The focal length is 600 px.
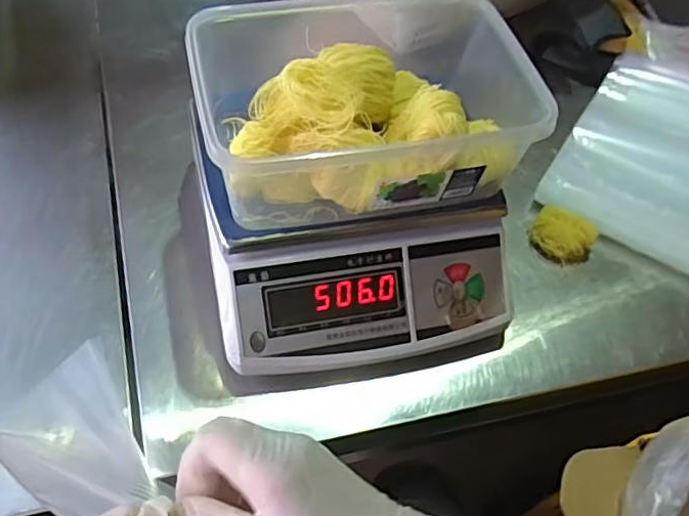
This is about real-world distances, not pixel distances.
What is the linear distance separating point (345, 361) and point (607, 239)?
35.0 cm

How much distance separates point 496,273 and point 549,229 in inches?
4.95

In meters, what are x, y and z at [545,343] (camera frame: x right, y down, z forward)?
(0.198, 0.086, 0.607)

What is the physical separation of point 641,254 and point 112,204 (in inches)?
23.06

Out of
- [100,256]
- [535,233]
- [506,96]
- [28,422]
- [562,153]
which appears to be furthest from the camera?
[562,153]

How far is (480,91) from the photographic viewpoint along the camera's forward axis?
1.919ft

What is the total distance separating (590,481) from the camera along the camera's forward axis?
0.48 m

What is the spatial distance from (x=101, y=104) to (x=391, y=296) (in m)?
0.46

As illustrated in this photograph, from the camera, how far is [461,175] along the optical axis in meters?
0.51

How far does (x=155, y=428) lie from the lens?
0.51m

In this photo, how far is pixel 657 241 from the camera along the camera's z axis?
69.2cm

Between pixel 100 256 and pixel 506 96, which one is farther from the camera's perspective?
pixel 100 256

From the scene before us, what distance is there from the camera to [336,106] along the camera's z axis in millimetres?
465

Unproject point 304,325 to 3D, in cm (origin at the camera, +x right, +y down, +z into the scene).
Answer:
(-3.6, 6.1, 53.1)

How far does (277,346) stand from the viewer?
0.53m

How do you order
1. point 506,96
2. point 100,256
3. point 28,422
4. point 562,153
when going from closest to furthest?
point 28,422, point 506,96, point 100,256, point 562,153

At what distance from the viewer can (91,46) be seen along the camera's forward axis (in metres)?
0.82

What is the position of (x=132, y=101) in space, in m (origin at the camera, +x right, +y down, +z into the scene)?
(-0.271, -0.197, 0.762)

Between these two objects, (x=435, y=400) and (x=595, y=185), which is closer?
(x=435, y=400)

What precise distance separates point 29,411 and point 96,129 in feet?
1.19

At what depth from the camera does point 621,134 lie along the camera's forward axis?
79.9 cm

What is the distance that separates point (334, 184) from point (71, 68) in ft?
1.63

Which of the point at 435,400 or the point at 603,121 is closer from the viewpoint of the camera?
the point at 435,400
